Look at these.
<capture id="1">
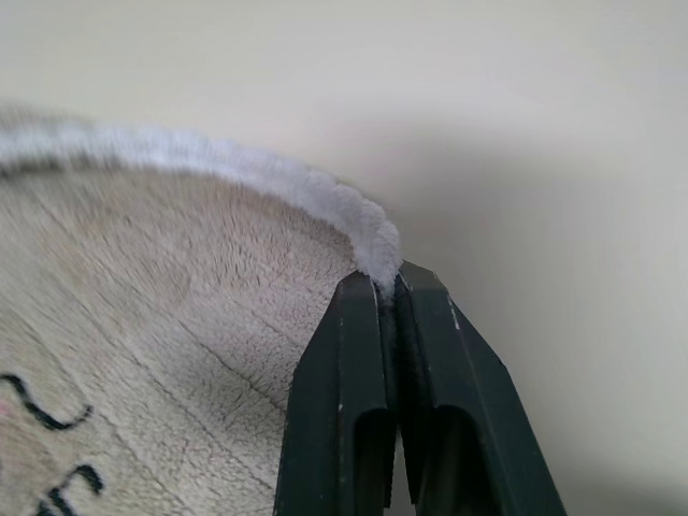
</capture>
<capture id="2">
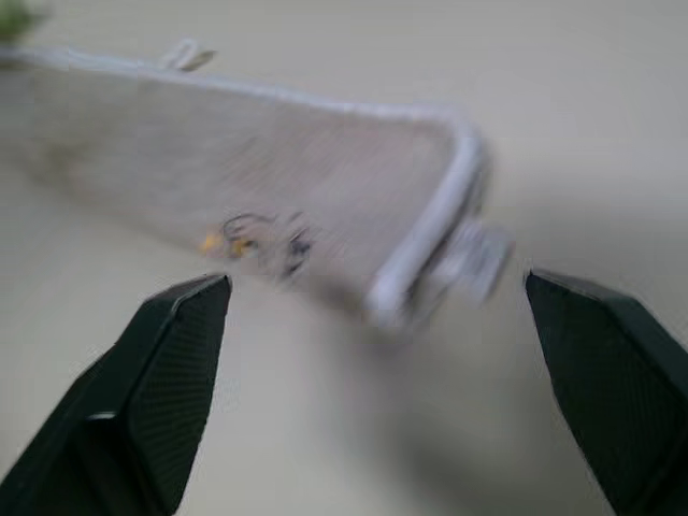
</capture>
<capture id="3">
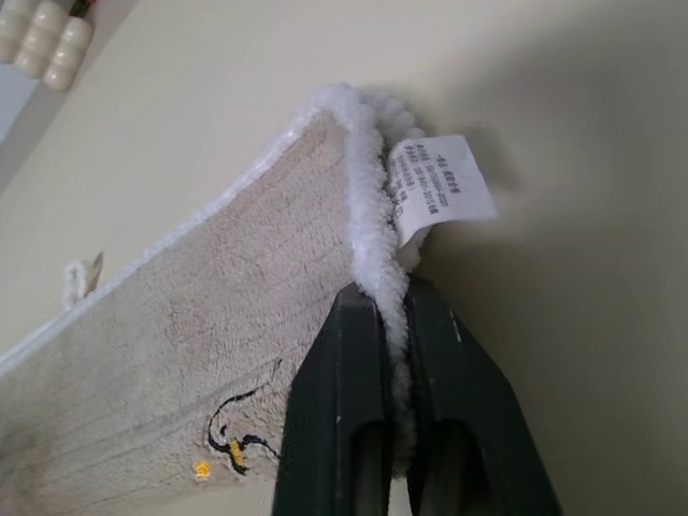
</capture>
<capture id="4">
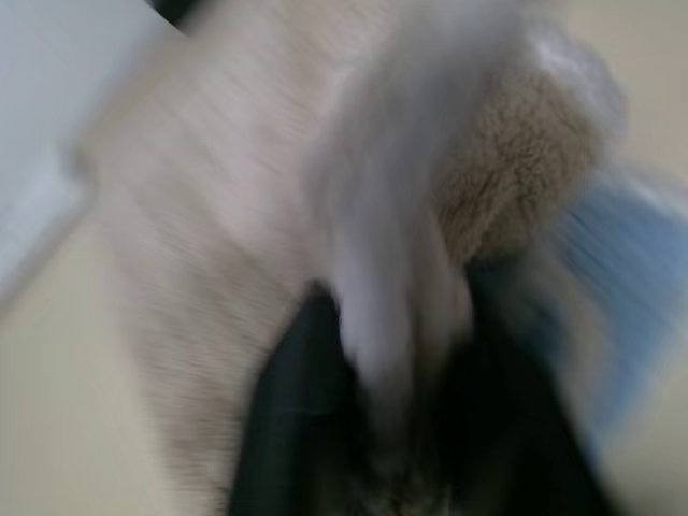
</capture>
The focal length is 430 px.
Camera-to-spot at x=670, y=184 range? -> About 92 mm
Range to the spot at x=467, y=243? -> About 79 mm
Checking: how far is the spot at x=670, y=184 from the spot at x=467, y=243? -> About 52 mm
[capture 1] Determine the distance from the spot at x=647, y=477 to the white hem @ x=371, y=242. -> About 71 mm
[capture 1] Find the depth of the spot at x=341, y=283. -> About 82 mm
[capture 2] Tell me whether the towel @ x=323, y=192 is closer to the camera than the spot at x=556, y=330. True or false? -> False
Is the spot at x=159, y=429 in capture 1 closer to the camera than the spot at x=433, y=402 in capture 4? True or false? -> False
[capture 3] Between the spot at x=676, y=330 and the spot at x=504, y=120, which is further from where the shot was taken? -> The spot at x=504, y=120
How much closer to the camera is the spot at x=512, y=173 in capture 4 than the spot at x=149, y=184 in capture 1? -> 26 mm
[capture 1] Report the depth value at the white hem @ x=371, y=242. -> About 91 mm
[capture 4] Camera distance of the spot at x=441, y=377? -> About 64 mm
